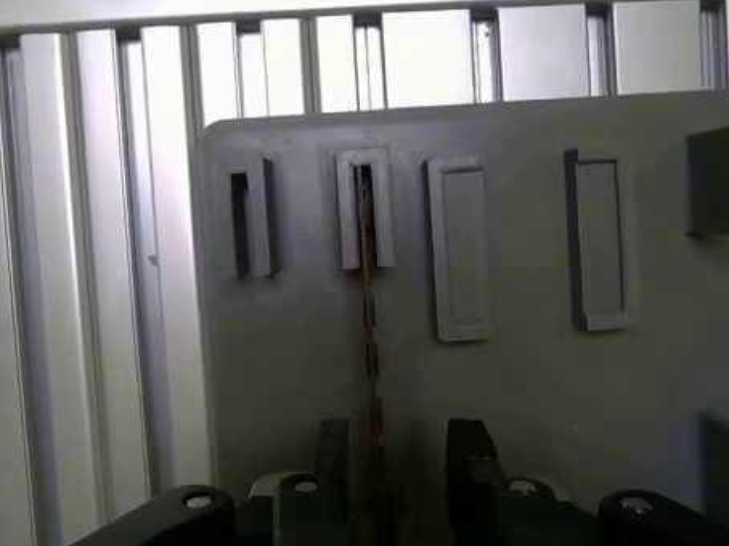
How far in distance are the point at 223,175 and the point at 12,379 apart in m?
0.105

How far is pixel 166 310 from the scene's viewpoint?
8.34 inches

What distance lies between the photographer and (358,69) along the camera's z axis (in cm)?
21.1

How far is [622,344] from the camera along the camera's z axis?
0.699 ft

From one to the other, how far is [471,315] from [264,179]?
0.078 m

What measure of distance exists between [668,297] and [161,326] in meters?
0.170

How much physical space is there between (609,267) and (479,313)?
0.045 metres

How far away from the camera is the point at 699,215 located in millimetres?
206

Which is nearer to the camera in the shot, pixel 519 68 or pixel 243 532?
pixel 243 532

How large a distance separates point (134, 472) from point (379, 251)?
115mm

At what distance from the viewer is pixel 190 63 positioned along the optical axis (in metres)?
0.207

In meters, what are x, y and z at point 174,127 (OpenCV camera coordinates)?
(-0.063, -0.048, 0.208)

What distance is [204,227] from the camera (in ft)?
0.685

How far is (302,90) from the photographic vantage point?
8.21 inches

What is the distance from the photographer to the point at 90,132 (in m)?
0.207

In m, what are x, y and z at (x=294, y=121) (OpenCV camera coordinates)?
(-0.022, -0.049, 0.202)

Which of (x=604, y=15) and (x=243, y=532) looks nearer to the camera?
(x=243, y=532)

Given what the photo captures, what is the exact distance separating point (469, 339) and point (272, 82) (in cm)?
10.6

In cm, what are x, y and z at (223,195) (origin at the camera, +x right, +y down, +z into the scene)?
(-4.1, -2.3, 18.3)

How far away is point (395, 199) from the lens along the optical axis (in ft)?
0.670
